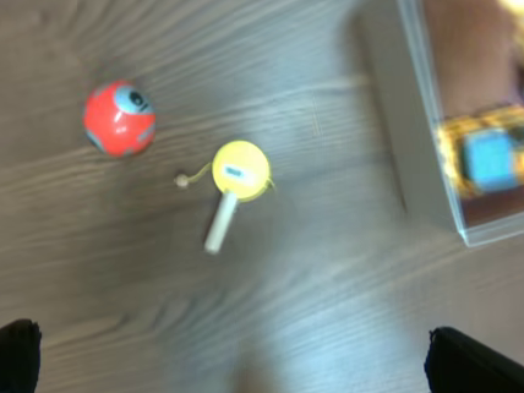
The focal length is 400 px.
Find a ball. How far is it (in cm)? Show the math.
Position in the image: (118, 113)
Edges: (93, 93), (146, 146)
Apparent size = √((146 - 93)² + (146 - 93)²) = 75 px
True size ≈ 5.7 cm
Depth = focal length · true size / apparent size = 400 · 5.7 / 75 = 30.4 cm
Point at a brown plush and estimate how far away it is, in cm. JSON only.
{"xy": [469, 20], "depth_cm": 26.1}
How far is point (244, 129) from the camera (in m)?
0.36
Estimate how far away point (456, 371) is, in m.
0.08
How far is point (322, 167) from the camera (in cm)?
36.2
